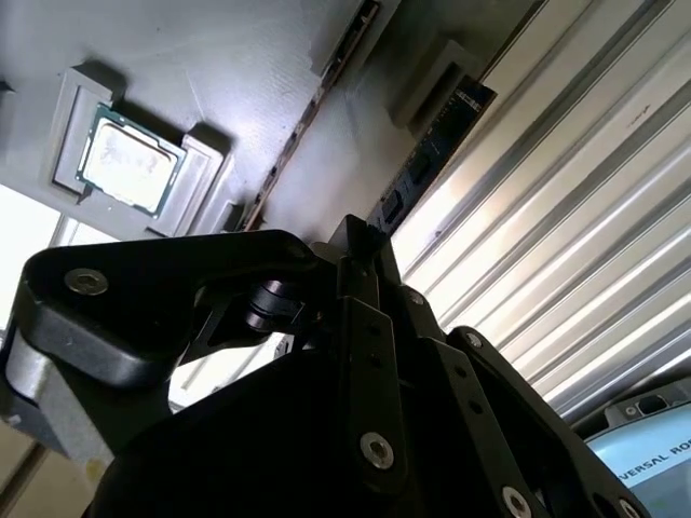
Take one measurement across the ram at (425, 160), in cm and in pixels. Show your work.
Real size ≈ 5.2 cm
Endpoints: (377, 226), (481, 84)
Apparent size = sqrt((481 - 377)^2 + (226 - 84)^2) = 176 px
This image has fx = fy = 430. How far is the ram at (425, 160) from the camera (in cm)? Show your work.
Depth = focal length * real size / apparent size = 430 * 5.2 / 176 = 12.7 cm
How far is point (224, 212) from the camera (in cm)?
20.0
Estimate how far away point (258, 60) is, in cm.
16.8
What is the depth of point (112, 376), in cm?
6.8
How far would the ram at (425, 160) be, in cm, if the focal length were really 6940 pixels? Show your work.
Depth = focal length * real size / apparent size = 6940 * 5.2 / 176 = 205.0 cm
